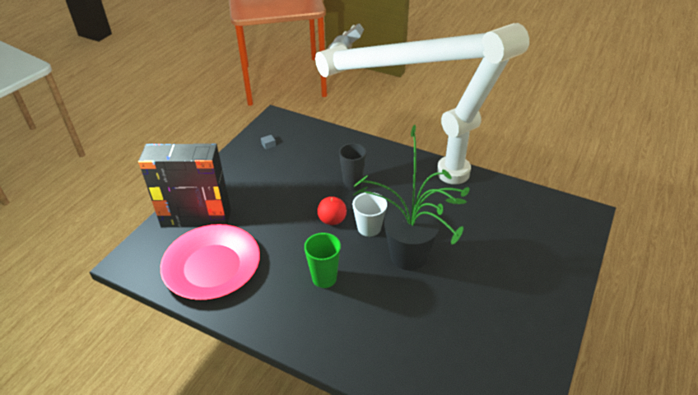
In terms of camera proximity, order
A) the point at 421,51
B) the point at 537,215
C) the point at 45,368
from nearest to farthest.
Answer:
1. the point at 421,51
2. the point at 537,215
3. the point at 45,368

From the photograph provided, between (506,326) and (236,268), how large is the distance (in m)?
0.60

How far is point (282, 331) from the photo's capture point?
3.888 feet

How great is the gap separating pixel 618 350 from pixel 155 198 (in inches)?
59.06

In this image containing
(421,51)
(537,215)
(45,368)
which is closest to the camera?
(421,51)

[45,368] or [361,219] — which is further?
[45,368]

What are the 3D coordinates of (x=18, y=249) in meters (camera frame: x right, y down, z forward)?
(-1.271, 0.201, 2.211)

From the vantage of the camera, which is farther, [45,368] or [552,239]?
[45,368]

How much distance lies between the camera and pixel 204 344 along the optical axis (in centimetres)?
189.3

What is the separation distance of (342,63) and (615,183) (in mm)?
1535

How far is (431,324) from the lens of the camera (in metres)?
1.19

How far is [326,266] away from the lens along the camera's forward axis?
47.35 inches

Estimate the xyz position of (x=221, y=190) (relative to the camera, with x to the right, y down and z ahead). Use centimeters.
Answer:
(-29.9, -1.6, 135.2)

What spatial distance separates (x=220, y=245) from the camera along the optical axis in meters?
1.36

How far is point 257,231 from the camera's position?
1.39 metres

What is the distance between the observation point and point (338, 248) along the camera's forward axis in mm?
1216

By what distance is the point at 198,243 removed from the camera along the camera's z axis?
53.37 inches

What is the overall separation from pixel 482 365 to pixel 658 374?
39.31 inches

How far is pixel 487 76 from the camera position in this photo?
1242mm

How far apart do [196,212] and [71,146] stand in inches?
64.28

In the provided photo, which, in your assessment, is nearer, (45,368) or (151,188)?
(151,188)

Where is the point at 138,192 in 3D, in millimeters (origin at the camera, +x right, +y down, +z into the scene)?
(-894, -23, 2442)

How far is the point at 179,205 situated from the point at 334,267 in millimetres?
414
